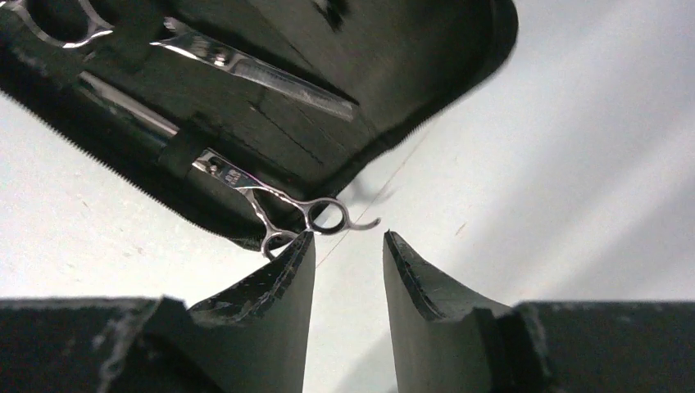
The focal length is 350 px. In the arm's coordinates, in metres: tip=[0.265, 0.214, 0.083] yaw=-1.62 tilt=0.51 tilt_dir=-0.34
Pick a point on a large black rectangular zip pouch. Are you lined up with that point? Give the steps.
Large black rectangular zip pouch: pixel (397, 53)
Going straight down, the gripper lands at: (332, 185)
Error right in the picture ≈ 0.032 m
Error up in the picture ≈ 0.072 m
Picture right, in the arm's axes = (cos(yaw), sin(yaw)) = (cos(-1.62), sin(-1.62)) = (-0.049, -0.999)
Picture up, in the arm's axes = (-sin(yaw), cos(yaw)) = (0.999, -0.049)
Move = error right * picture right + error up * picture up = 0.032 * (-0.049, -0.999) + 0.072 * (0.999, -0.049) = (0.070, -0.035) m
Target = tip + move = (0.265, 0.214) + (0.070, -0.035) = (0.335, 0.179) m
Length of the move = sqrt(0.070^2 + (-0.035)^2) = 0.078 m
Lined up (within 0.02 m)? 0.078 >= 0.02, so no
